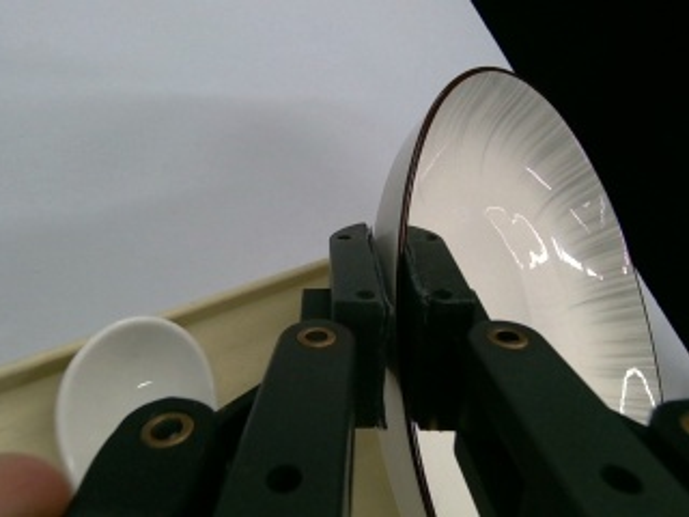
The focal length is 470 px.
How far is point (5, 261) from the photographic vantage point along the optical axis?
0.439 ft

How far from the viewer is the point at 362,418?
0.276 ft

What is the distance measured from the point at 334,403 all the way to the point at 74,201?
0.441ft

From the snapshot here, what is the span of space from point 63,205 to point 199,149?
61 mm

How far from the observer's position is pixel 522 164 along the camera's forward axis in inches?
7.64

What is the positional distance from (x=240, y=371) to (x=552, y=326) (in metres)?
0.134

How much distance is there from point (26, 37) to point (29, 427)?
137mm

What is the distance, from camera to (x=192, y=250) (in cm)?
17.3

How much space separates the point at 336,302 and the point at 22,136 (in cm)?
13.5

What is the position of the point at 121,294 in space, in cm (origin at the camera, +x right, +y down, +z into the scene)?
(-7.3, 1.2, 15.1)

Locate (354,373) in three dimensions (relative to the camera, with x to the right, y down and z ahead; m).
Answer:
(0.001, 0.016, 0.067)

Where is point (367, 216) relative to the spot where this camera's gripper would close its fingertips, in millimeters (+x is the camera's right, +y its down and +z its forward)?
(4, -29, 129)

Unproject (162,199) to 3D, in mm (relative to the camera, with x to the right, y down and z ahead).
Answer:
(-68, -22, 174)

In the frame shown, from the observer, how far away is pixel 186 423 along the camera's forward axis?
60 mm

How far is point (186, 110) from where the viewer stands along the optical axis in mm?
199

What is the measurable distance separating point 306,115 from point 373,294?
0.186m

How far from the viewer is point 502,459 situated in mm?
66

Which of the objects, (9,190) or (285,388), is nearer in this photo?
(285,388)

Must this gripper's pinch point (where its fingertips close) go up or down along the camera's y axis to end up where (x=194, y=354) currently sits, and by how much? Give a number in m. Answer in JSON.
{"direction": "down", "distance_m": 0.022}

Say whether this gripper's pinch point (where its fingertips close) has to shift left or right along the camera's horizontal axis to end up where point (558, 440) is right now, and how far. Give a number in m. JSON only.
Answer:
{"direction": "right", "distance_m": 0.017}

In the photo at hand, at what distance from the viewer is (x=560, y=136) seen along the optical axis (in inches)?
7.61

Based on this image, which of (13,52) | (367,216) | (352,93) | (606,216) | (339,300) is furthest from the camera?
(352,93)

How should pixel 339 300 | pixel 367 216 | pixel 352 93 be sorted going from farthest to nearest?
pixel 352 93 → pixel 367 216 → pixel 339 300

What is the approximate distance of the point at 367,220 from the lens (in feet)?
0.790

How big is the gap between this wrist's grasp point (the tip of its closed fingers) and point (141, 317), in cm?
6.5

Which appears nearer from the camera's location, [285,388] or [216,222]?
[285,388]

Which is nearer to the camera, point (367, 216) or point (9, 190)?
point (9, 190)
